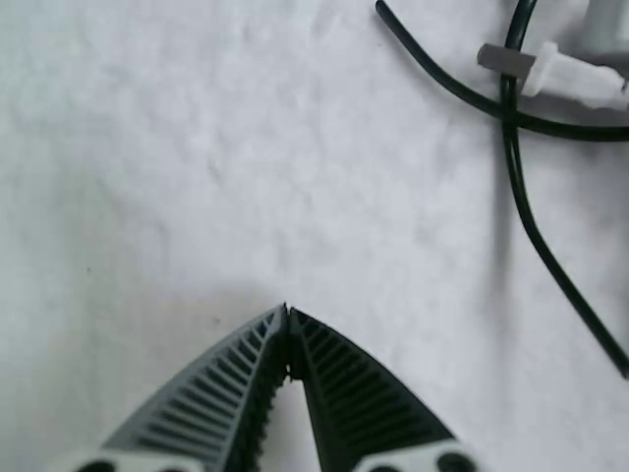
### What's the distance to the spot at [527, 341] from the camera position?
About 0.131 m.

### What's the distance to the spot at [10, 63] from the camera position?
About 0.176 m.

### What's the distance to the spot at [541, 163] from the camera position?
About 0.138 m.

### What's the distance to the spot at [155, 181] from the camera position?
About 0.157 m.

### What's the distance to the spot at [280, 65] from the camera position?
About 0.158 m.

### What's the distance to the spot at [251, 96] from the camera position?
About 0.157 m.

